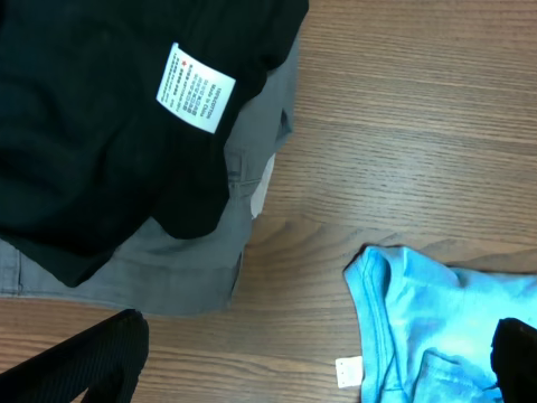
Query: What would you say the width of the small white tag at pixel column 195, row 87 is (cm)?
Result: 2.9cm.
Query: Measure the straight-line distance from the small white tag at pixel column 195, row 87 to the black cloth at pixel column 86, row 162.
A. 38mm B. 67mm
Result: B
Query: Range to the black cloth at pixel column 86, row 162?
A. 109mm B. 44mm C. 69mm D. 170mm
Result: D
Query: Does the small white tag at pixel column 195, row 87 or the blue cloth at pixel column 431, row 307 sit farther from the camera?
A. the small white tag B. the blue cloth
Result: B
